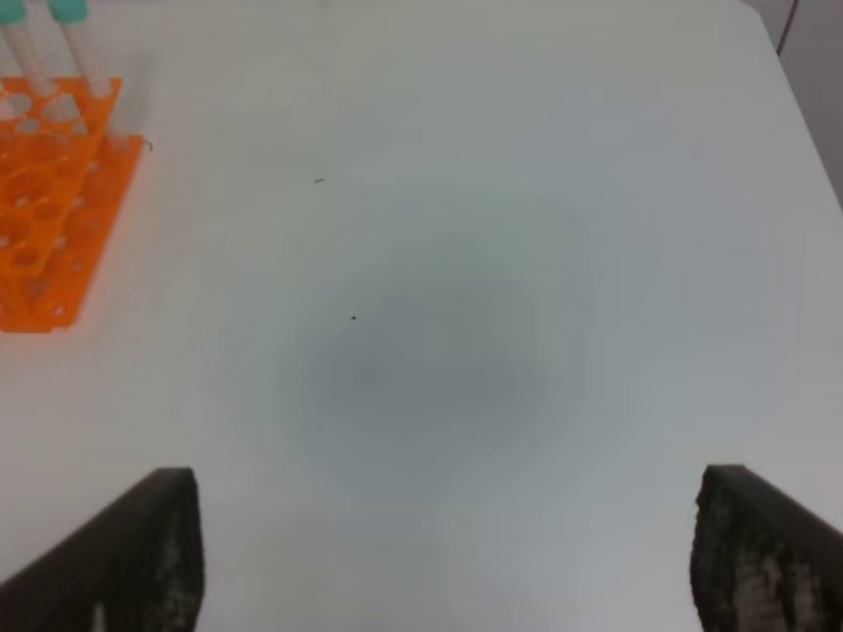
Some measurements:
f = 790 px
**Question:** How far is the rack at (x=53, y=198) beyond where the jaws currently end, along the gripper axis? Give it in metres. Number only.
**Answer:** 0.348

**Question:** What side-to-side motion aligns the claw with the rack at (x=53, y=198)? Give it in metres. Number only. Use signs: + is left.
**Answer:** 0.210

